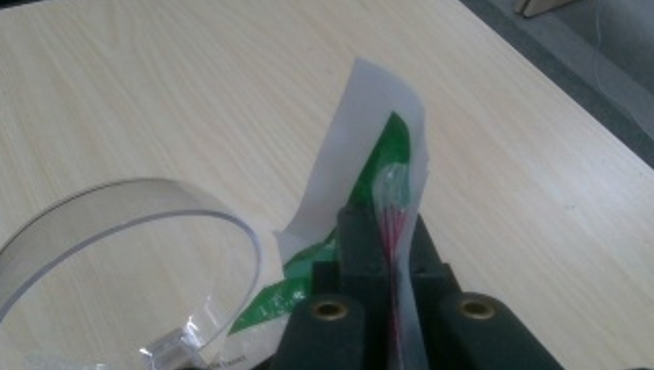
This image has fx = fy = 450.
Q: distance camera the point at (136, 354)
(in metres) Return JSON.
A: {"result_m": 0.156}
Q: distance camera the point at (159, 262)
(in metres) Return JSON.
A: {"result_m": 0.288}
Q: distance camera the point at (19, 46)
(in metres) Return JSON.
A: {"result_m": 0.370}
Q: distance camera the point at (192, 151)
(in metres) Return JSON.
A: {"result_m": 0.339}
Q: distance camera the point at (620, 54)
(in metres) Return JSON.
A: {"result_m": 1.414}
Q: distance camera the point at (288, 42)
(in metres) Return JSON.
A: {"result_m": 0.420}
